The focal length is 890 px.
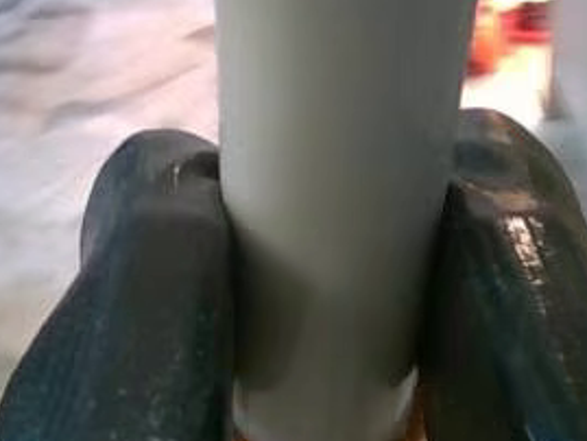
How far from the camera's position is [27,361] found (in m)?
0.070

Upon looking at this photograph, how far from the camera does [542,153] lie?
0.311 ft

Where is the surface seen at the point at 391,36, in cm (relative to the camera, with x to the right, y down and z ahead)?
(0.7, -1.4, 6.5)

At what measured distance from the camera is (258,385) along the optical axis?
0.089 meters

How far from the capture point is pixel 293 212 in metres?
0.075

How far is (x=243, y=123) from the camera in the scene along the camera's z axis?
74mm

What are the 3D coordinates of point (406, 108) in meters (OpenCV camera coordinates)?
(0.009, -0.009, 0.070)

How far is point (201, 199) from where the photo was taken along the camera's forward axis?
8.0 cm

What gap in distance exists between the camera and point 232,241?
80 mm

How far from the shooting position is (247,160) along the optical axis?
7.5 centimetres

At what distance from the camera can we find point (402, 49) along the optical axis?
6.6cm

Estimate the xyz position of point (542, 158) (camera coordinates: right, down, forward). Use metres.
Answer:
(0.026, -0.007, 0.093)
